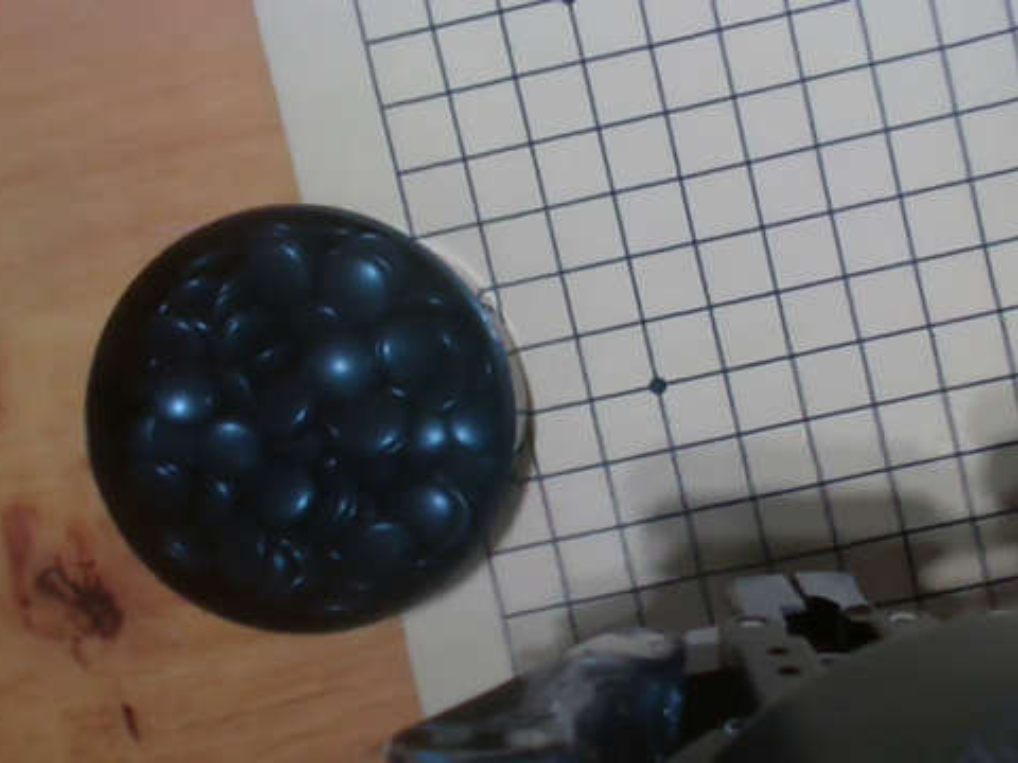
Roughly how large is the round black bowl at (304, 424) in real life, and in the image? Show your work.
True size ≈ 13.0 cm
Opposite edges: (148, 267), (452, 571)
Apparent size = √((452 - 148)² + (571 - 267)²) = 430 px
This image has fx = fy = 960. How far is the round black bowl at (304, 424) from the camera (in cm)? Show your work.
Depth = focal length · true size / apparent size = 960 · 13.0 / 430 = 29.0 cm
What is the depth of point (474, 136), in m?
0.330
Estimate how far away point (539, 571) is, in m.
0.335
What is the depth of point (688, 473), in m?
0.331
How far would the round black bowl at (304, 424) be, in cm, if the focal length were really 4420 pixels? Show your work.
Depth = focal length · true size / apparent size = 4420 · 13.0 / 430 = 133.6 cm
